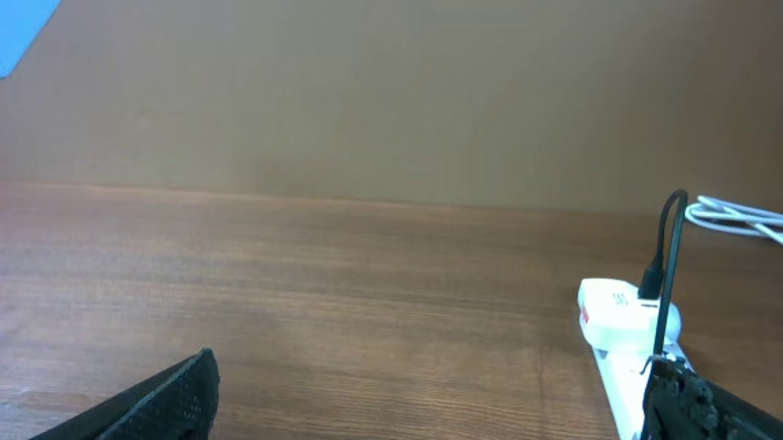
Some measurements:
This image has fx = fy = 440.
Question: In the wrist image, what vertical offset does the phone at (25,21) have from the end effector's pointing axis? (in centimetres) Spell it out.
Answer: Up: seven centimetres.

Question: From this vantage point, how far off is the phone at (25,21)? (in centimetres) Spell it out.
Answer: Twenty-three centimetres.

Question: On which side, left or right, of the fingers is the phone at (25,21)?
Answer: Left.

